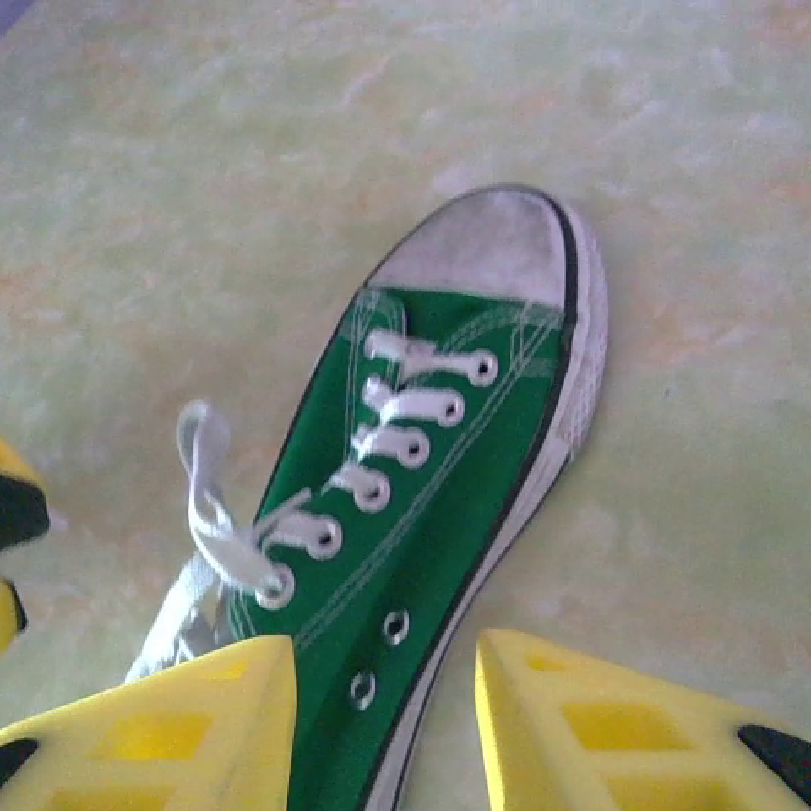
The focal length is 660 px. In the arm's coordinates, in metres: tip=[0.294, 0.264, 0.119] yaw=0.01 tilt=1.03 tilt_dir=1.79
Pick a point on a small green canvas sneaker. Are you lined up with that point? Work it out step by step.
Small green canvas sneaker: at (445, 413)
Where the gripper would land if lowered vertically: (517, 736)
Gap right in the picture ≈ -0.002 m
Gap up in the picture ≈ 0.078 m
Picture right, in the arm's axes = (cos(yaw), sin(yaw)) = (cos(0.01), sin(0.01)) = (1.000, 0.010)
Picture up, in the arm's axes = (-sin(yaw), cos(yaw)) = (-0.010, 1.000)
Move = gap right × picture right + gap up × picture up = -0.002 × (1.000, 0.010) + 0.078 × (-0.010, 1.000) = (-0.003, 0.078) m
New position = tip + move = (0.294, 0.264) + (-0.003, 0.078) = (0.291, 0.342) m
Length of the move = √((-0.003)² + 0.078²) = 0.078 m
Lined up (within 0.02 m)? 0.078 ≥ 0.02, so no
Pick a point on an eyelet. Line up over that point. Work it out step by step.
Eyelet: at (276, 598)
Where the gripper would land if lowered vertically: (517, 736)
Gap right in the picture ≈ -0.044 m
Gap up in the picture ≈ 0.026 m
Picture right, in the arm's axes = (cos(yaw), sin(yaw)) = (cos(0.01), sin(0.01)) = (1.000, 0.010)
Picture up, in the arm's axes = (-sin(yaw), cos(yaw)) = (-0.010, 1.000)
Move = gap right × picture right + gap up × picture up = -0.044 × (1.000, 0.010) + 0.026 × (-0.010, 1.000) = (-0.044, 0.026) m
New position = tip + move = (0.294, 0.264) + (-0.044, 0.026) = (0.250, 0.290) m
Length of the move = √((-0.044)² + 0.026²) = 0.051 m
Lined up already (within 0.02 m)? 0.051 ≥ 0.02, so no
